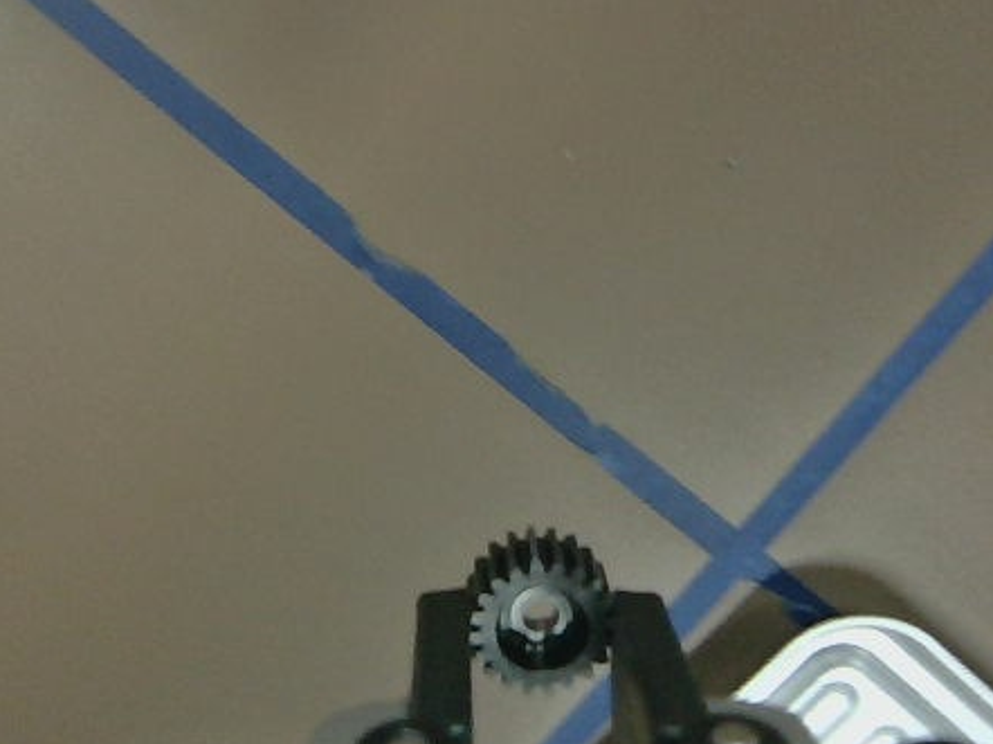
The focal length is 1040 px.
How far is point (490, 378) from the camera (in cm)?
26.9
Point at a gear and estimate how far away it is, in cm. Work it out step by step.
Position in the image: (540, 587)
Endpoints: (538, 536), (538, 684)
Size in the image = 684 - 536 = 148 px
Actual size ≈ 2.1 cm
Depth = focal length * actual size / size in the image = 1040 * 2.1 / 148 = 14.8 cm
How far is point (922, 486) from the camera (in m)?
0.275
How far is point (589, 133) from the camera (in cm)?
25.7
